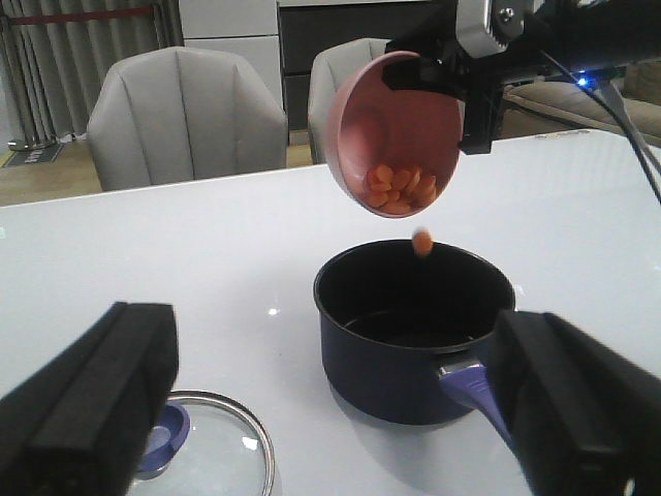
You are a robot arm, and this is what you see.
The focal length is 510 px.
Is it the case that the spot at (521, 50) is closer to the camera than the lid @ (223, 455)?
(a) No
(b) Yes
b
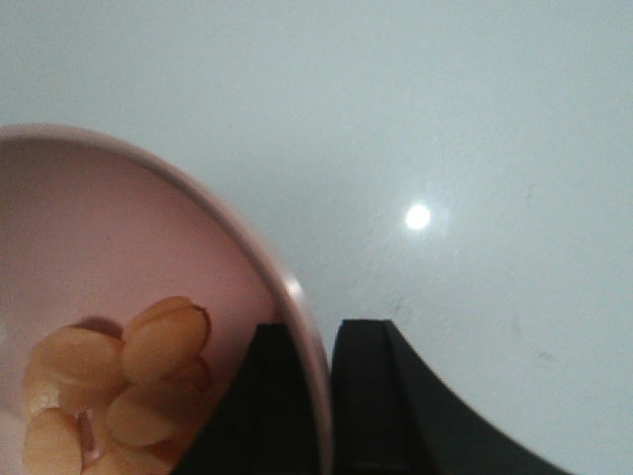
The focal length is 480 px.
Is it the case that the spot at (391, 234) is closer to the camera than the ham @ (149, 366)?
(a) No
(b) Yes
a
